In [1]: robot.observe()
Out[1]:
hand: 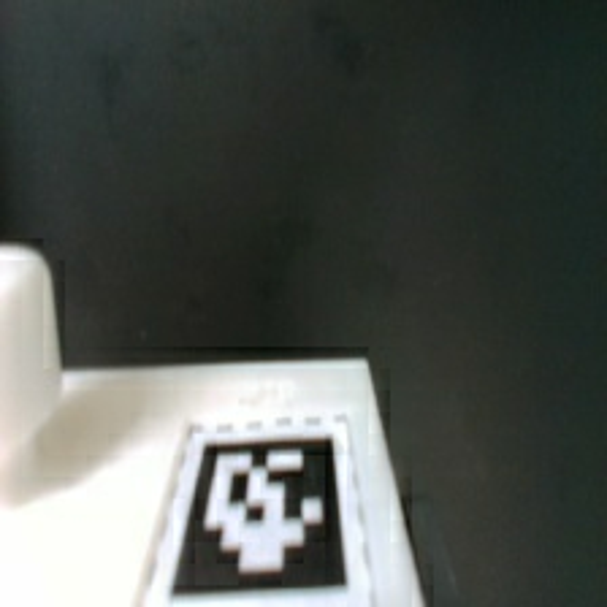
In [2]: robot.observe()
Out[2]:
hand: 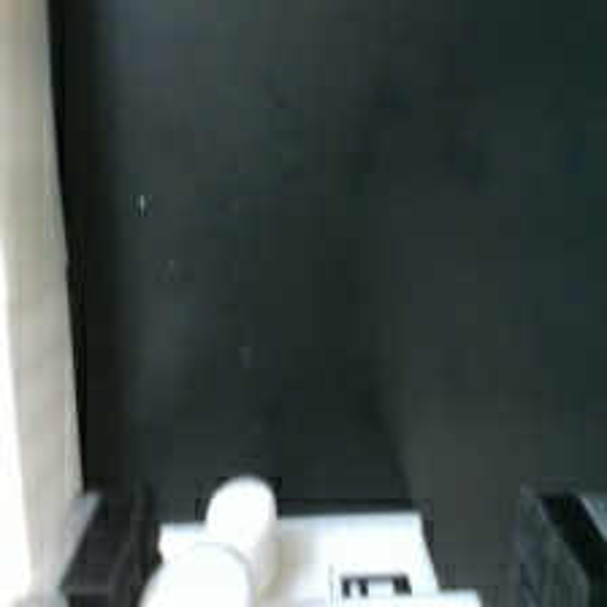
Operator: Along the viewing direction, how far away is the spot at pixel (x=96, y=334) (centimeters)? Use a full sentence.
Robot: The estimated depth of the spot at pixel (x=96, y=334) from the camera is 14.0 cm.
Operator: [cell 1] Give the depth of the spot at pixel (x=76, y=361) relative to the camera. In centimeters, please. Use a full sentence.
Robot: The spot at pixel (x=76, y=361) has a depth from the camera of 13.3 cm.
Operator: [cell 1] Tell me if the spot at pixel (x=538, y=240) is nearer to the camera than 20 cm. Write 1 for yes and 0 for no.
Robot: 1
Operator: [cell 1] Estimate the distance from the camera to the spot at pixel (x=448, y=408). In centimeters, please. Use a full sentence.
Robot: The range from the camera to the spot at pixel (x=448, y=408) is 13.6 cm.
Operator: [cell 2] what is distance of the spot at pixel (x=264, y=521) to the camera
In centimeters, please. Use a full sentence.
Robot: The image puts the spot at pixel (x=264, y=521) at a depth of 12.6 cm.
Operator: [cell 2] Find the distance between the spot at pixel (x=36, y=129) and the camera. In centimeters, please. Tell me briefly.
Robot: The depth of the spot at pixel (x=36, y=129) is 12.2 cm.
